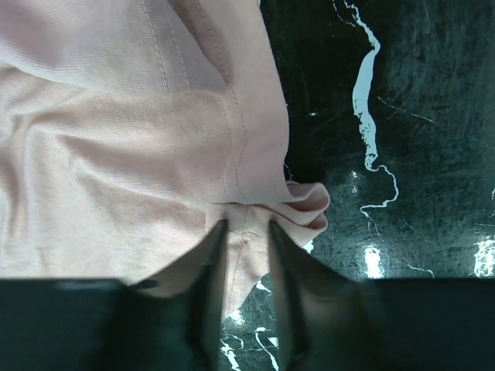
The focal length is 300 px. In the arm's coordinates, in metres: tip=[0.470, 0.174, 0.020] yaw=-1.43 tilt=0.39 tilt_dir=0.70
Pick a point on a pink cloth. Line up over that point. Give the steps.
Pink cloth: at (145, 123)
Where the gripper would land: (247, 228)
Gap right in the picture ≈ -0.044 m
Gap up in the picture ≈ 0.051 m
Picture right, in the arm's axes = (cos(yaw), sin(yaw)) = (cos(-1.43), sin(-1.43)) = (0.140, -0.990)
Picture up, in the arm's axes = (-sin(yaw), cos(yaw)) = (0.990, 0.140)
Move = gap right · picture right + gap up · picture up = -0.044 · (0.140, -0.990) + 0.051 · (0.990, 0.140) = (0.044, 0.051) m
Goal = tip + move = (0.470, 0.174) + (0.044, 0.051) = (0.514, 0.225) m
Distance to move = √(0.044² + 0.051²) = 0.067 m
Lined up already (within 0.02 m)? 0.067 ≥ 0.02, so no
